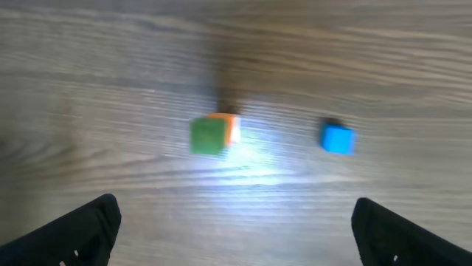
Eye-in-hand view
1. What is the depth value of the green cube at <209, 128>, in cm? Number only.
18
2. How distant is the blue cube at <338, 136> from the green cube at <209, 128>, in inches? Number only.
6
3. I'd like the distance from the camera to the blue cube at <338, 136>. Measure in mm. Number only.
245
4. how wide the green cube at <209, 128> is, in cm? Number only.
3
